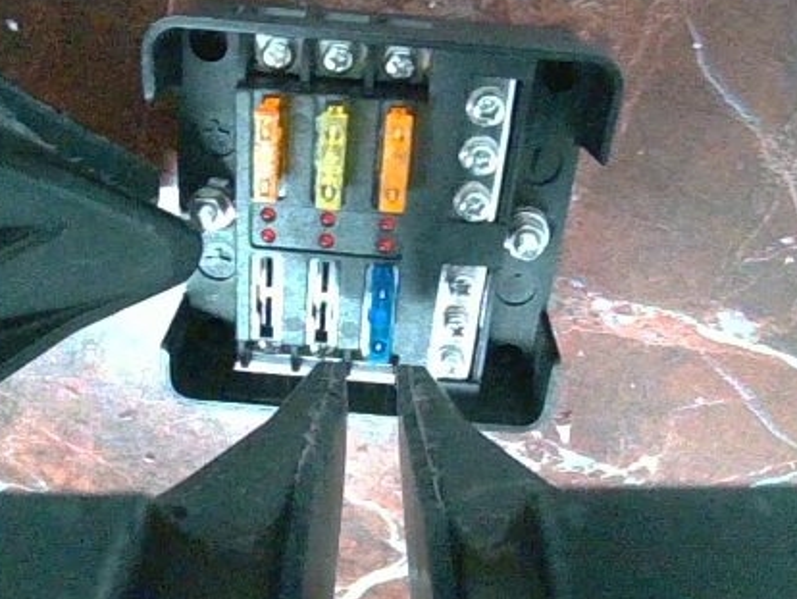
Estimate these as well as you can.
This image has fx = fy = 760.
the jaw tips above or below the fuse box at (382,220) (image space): below
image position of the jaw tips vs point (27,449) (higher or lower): higher
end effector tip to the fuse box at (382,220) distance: 3 centimetres
